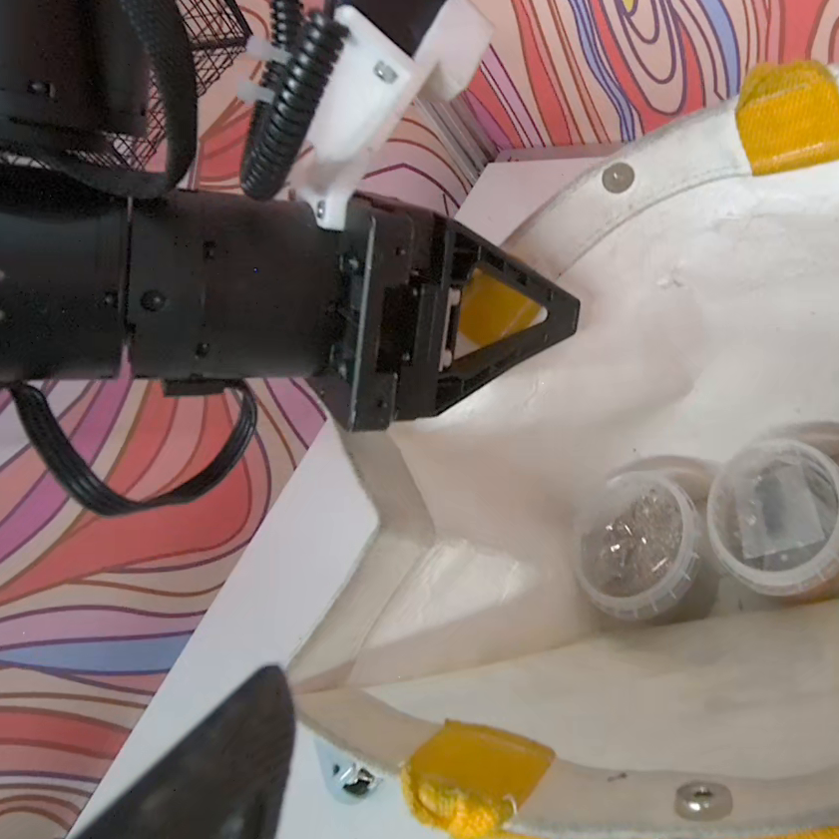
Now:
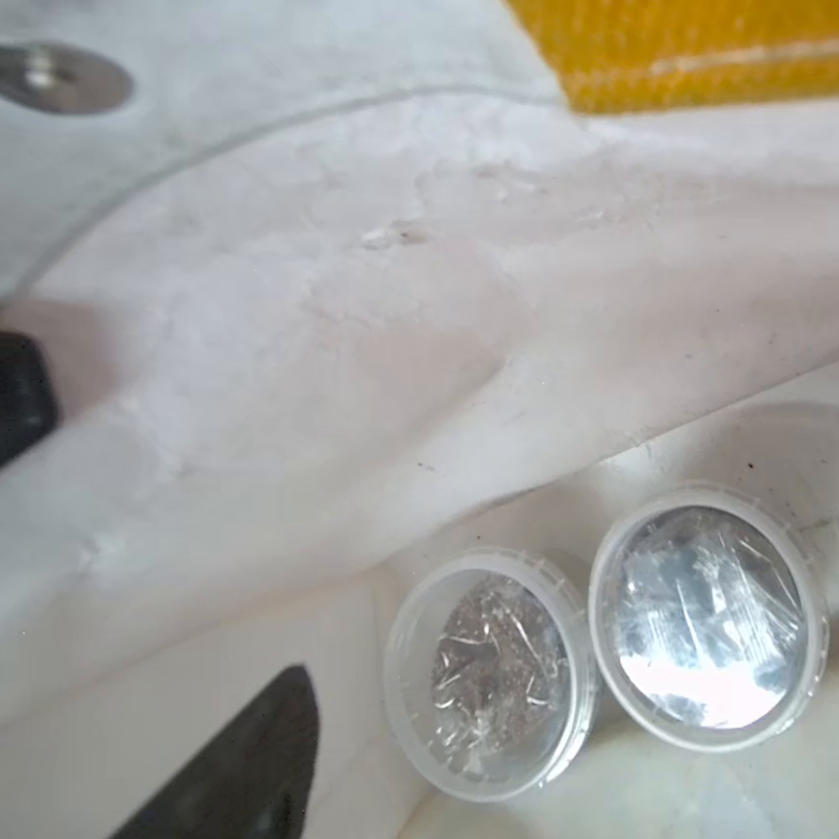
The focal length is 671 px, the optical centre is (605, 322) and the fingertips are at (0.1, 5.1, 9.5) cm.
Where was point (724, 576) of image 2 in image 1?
[794, 489]
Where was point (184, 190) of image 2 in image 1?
[621, 233]
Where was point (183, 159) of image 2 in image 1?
[628, 216]
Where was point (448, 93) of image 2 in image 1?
[716, 181]
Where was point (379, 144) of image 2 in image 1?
[686, 210]
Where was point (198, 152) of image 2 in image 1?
[633, 212]
